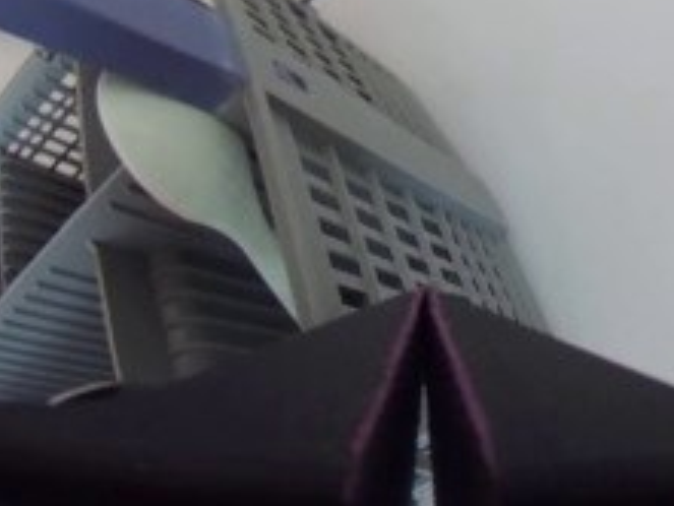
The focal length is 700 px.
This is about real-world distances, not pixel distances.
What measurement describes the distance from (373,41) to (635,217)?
5.23 inches

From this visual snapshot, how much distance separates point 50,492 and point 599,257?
178mm

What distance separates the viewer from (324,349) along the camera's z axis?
7.7cm

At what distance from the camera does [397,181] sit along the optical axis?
0.171 m

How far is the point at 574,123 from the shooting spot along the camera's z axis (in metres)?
0.207

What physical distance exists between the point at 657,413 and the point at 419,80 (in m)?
0.212

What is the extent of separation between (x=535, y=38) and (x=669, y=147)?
0.211ft

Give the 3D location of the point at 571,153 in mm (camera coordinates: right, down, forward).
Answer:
(73, -30, 206)

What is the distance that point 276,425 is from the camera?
0.054m

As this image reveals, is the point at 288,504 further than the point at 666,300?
No

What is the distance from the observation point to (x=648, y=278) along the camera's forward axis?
183 millimetres

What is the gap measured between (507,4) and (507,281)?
0.108 m

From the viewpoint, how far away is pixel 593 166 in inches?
7.88

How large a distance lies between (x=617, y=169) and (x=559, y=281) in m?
0.038

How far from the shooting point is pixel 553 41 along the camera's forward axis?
217 millimetres

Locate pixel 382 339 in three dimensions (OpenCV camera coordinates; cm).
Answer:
(0.5, 1.0, 8.1)

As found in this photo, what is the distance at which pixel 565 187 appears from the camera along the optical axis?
20.5 centimetres

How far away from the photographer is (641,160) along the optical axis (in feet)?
0.626

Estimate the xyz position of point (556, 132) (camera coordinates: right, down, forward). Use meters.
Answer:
(0.070, -0.037, 0.210)
